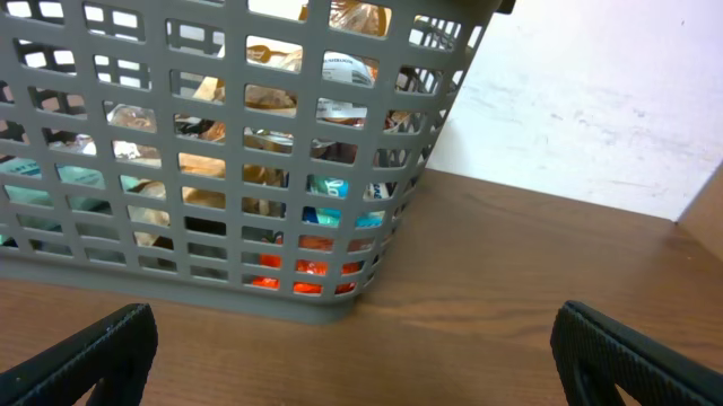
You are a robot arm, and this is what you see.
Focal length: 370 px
Pixel (308, 185) has a depth from the camera of 23.3 centimeters.
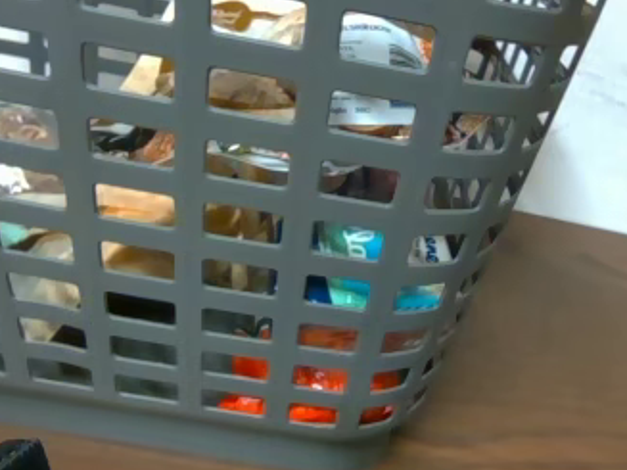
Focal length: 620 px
Pixel (601, 265) has a depth from the camera of 52.4 centimeters.
